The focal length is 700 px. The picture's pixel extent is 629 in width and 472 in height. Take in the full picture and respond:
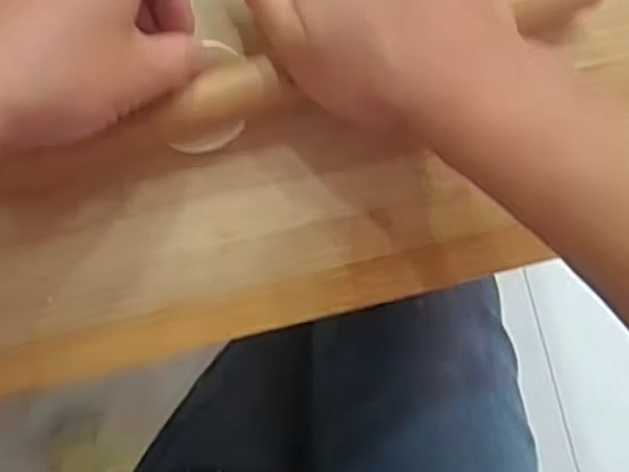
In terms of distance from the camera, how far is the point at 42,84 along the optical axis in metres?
0.212

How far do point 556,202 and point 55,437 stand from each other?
3.178ft

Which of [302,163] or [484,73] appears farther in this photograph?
[302,163]

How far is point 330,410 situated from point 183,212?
9.16 inches

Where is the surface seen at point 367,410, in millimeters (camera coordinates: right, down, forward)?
(31, 112, 480)

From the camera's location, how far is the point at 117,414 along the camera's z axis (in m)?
1.013

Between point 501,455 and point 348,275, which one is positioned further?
point 501,455

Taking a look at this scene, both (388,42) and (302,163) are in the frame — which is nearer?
(388,42)

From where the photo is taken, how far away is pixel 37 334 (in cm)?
30.4

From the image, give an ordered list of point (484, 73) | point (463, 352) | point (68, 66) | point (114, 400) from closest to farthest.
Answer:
point (68, 66) < point (484, 73) < point (463, 352) < point (114, 400)

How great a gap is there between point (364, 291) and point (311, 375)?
19.9 centimetres

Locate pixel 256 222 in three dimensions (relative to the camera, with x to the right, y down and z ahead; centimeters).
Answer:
(-2.8, -0.6, 32.6)

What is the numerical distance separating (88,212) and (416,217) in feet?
0.502

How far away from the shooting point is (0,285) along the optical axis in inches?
11.79

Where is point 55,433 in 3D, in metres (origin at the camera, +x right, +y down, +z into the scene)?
(-0.393, 0.300, 1.039)

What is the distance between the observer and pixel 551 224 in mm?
258

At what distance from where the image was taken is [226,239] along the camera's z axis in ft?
1.059

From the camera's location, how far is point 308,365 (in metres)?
0.520

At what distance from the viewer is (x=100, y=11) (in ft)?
0.735

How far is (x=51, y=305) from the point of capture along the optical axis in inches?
11.99

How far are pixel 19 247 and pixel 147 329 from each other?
69 millimetres

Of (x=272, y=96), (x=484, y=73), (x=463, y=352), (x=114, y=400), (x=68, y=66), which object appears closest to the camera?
(x=68, y=66)

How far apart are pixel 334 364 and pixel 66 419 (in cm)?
68.3
